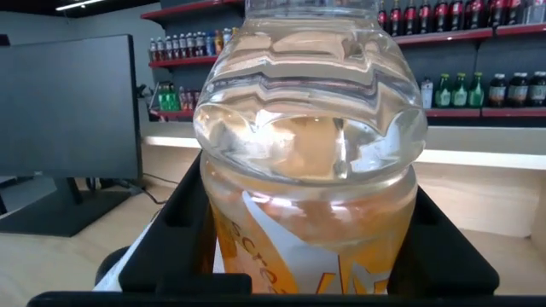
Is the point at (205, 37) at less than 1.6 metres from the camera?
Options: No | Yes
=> No
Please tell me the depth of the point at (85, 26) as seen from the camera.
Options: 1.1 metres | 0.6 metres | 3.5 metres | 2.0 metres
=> 3.5 metres
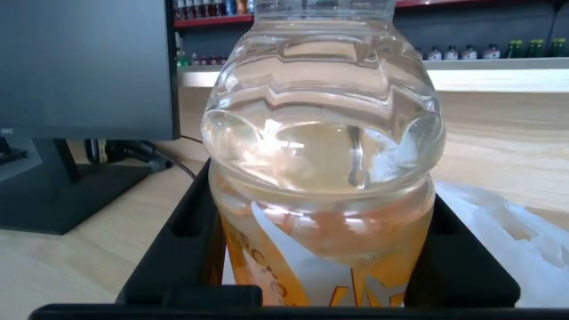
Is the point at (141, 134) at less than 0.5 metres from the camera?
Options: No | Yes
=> Yes
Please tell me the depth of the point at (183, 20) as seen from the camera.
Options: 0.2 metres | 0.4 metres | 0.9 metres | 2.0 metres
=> 2.0 metres
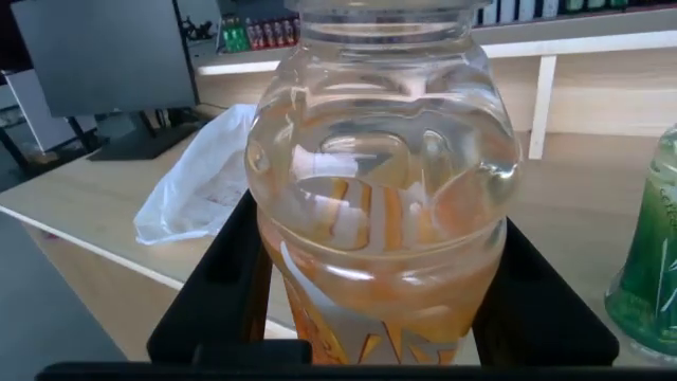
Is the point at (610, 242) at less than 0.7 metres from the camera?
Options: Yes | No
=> Yes
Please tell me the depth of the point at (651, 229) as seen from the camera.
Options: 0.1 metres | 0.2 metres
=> 0.2 metres
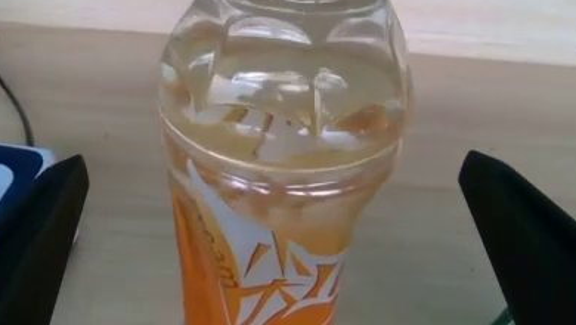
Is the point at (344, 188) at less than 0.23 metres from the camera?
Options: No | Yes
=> Yes
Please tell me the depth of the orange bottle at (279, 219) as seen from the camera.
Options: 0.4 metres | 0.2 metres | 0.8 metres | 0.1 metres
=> 0.1 metres
